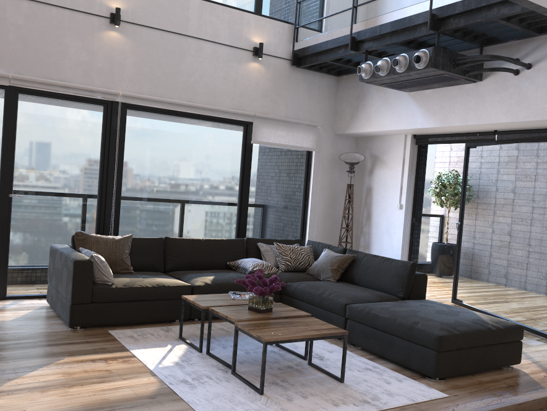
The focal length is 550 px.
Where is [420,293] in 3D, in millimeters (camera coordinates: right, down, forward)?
(1376, 823, 5147)

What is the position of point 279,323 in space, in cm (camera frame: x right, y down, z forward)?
(4, 80, 375)

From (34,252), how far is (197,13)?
3.09 meters

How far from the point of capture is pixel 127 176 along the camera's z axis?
589cm

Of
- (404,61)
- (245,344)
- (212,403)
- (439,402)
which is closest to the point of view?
(212,403)

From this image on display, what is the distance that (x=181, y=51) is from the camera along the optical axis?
604 centimetres

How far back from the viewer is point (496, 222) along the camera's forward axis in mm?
6373

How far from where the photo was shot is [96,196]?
5.73 metres

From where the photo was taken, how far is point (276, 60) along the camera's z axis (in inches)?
264

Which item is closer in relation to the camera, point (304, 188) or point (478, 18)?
point (478, 18)

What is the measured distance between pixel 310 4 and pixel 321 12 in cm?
27

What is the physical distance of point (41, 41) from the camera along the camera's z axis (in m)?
5.26

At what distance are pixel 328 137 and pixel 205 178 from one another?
71.8 inches

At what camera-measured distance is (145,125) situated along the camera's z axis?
19.5 ft

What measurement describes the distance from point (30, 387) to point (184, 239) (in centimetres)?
267

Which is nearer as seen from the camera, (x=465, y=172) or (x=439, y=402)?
(x=439, y=402)

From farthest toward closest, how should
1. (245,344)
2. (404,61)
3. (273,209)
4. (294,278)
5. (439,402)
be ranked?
(273,209)
(294,278)
(404,61)
(245,344)
(439,402)

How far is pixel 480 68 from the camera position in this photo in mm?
5343

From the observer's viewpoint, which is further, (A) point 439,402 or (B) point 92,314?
(B) point 92,314

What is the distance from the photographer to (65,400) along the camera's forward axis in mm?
3051

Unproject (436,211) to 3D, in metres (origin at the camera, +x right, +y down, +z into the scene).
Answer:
(3.05, 0.12, 10.30)

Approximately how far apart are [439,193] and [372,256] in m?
4.52

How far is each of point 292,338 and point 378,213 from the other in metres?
3.88
